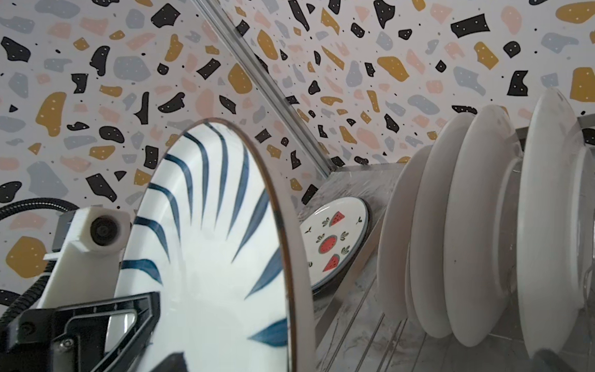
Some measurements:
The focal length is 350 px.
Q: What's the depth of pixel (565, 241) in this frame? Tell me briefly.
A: It's roughly 18.5 centimeters from the lens.
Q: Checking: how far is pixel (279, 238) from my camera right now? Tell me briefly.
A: 12.6 centimeters.
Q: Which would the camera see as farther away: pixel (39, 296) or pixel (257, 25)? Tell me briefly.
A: Pixel (257, 25) is further.
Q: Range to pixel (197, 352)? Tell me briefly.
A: Roughly 18.6 centimeters.
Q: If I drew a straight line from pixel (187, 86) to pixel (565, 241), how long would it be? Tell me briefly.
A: Approximately 78.3 centimeters.
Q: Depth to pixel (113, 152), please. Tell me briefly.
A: I'd estimate 76.0 centimeters.
